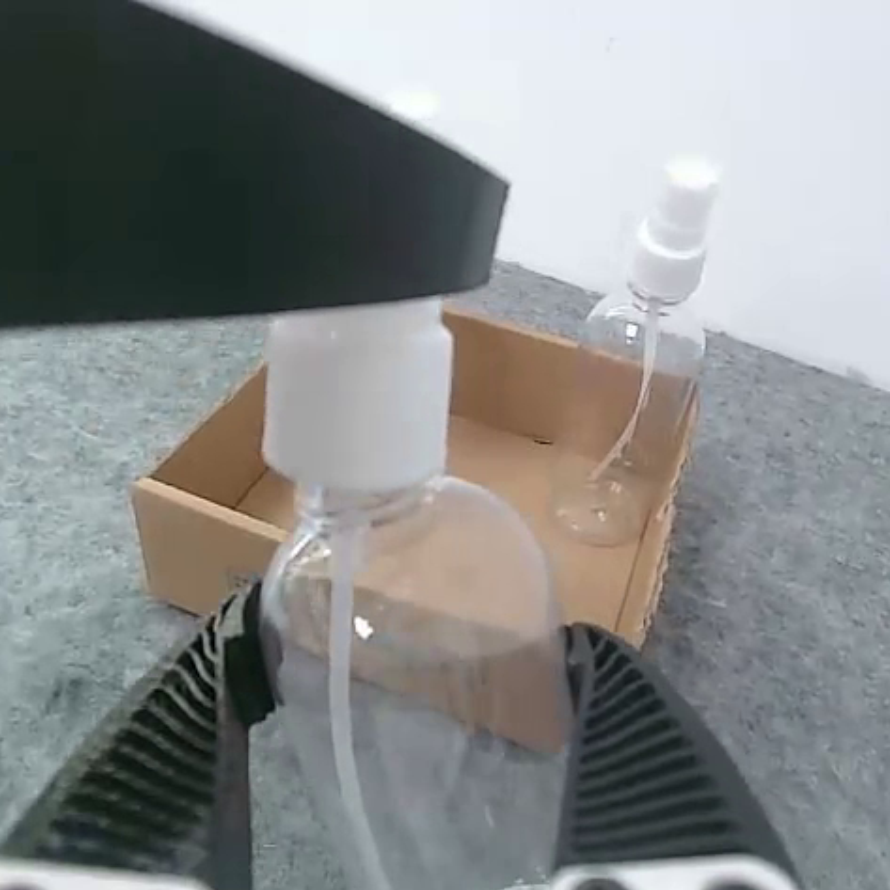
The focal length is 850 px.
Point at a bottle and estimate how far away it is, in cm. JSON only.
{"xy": [640, 337], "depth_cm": 28.7}
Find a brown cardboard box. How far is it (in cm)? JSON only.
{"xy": [213, 512], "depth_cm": 25.1}
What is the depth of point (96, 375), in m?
0.388
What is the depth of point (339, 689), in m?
0.111
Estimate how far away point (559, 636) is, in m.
0.119
